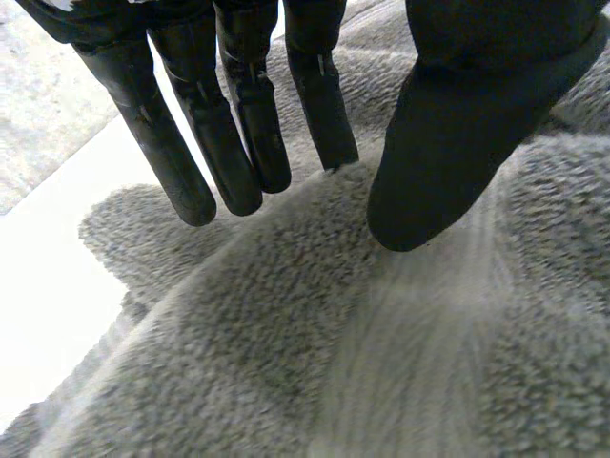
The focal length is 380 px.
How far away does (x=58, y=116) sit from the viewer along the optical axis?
53.7 centimetres

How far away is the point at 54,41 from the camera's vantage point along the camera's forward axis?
1.719 feet

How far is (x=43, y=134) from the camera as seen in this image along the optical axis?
1.720 feet

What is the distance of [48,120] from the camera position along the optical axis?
1.728 feet

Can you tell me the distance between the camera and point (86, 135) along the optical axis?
0.566 m

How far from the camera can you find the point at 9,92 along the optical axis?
491mm

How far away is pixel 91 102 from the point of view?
568 millimetres

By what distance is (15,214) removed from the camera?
1.526ft

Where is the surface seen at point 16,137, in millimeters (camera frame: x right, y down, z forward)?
(-391, -128, 501)

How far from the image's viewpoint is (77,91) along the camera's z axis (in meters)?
0.551
